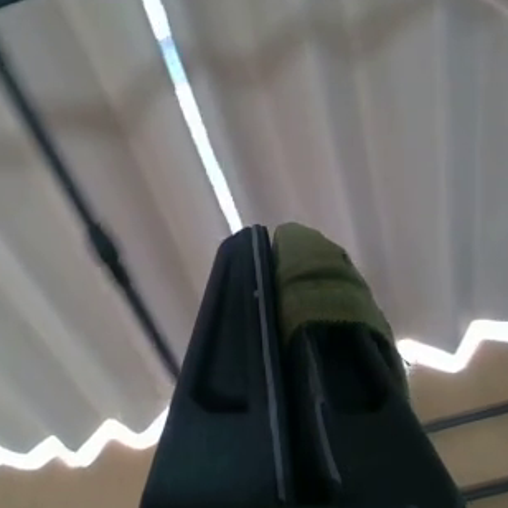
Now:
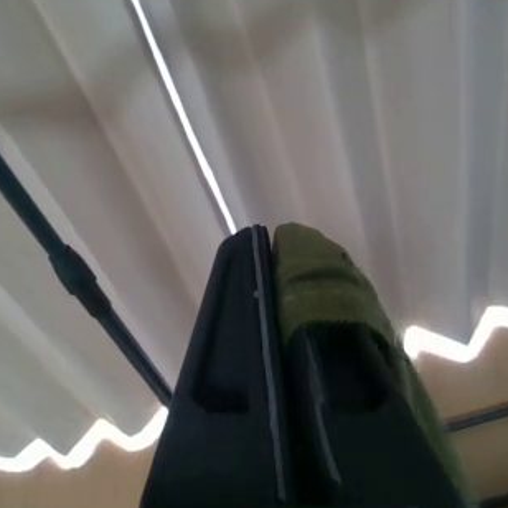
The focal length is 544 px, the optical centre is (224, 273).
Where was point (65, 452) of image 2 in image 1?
[74, 449]
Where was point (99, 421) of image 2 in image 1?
[108, 421]
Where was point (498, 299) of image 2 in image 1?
[483, 313]
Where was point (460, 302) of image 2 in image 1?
[447, 314]
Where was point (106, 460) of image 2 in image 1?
[113, 460]
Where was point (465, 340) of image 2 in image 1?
[453, 350]
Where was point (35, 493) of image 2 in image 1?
[44, 490]
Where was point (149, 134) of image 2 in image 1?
[167, 143]
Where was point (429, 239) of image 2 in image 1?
[414, 247]
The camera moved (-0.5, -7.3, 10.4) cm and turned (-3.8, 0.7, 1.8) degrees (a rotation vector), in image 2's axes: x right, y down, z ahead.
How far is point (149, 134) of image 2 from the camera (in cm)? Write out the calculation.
Same point in image 1: (167, 143)
Lens distortion: small
Without the rotation = (167, 143) rotated by (3.8, -0.7, -1.8) degrees = (154, 106)
Disparity in y = 106 - 134 = -28 px
Pixels from centre = 106 - 273 = -167 px
Depth = (focal length * move down - pixels from centre * move ahead) / disparity = (544 * (-7.3) - (-167) * 10.4) / (-28) = (-3971.2 - (-1736.8)) / (-28) = -2234.4 / (-28) = 79.8 cm
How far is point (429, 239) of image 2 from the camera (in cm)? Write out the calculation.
Same point in image 1: (414, 247)
Lens distortion: small
Without the rotation = (414, 247) rotated by (3.8, -0.7, -1.8) degrees = (406, 205)
Disparity in y = 205 - 239 = -34 px
Pixels from centre = 205 - 273 = -68 px
Depth = (focal length * move down - pixels from centre * move ahead) / disparity = (544 * (-7.3) - (-68) * 10.4) / (-34) = (-3971.2 - (-707.2)) / (-34) = -3264 / (-34) = 96.0 cm
